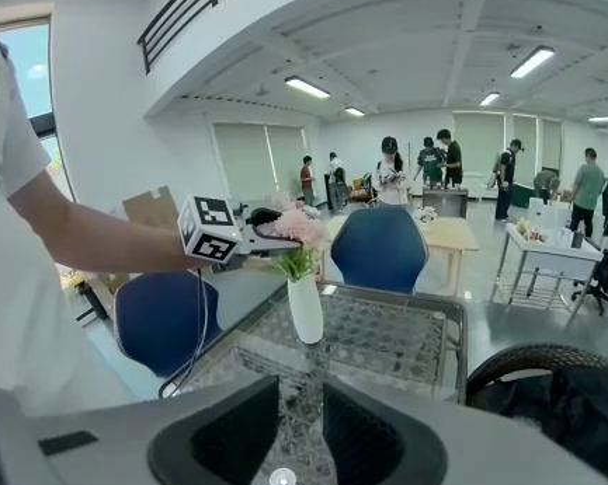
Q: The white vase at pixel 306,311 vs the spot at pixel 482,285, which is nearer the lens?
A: white vase at pixel 306,311
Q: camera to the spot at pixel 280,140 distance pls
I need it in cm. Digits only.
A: 508.2
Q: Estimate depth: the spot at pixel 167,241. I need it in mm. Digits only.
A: 335
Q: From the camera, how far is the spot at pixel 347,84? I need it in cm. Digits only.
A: 366.1
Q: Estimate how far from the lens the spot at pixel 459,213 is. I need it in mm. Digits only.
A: 3351
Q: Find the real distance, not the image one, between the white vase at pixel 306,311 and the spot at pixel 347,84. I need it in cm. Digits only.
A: 459.9
